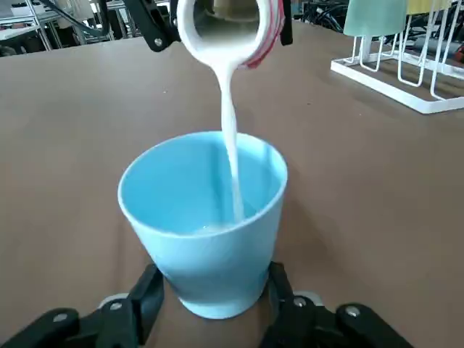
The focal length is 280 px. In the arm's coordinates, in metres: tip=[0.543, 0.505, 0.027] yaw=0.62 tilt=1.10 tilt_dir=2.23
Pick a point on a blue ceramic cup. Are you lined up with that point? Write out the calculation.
Blue ceramic cup: at (205, 217)
Where the gripper would land if it went straight down: (222, 297)
Gap right in the image ~ -0.007 m
Gap up in the image ~ 0.036 m
Image right, in the arm's axes = (cos(yaw), sin(yaw)) = (cos(0.62), sin(0.62)) = (0.814, 0.581)
Image up, in the arm's axes = (-sin(yaw), cos(yaw)) = (-0.581, 0.814)
Move = gap right * image right + gap up * image up = -0.007 * (0.814, 0.581) + 0.036 * (-0.581, 0.814) = (-0.027, 0.025) m
New position = tip + move = (0.543, 0.505) + (-0.027, 0.025) = (0.516, 0.530) m
Length of the move = sqrt((-0.027)**2 + 0.025**2) = 0.037 m
Lined up (within 0.02 m)? 0.037 >= 0.02, so no
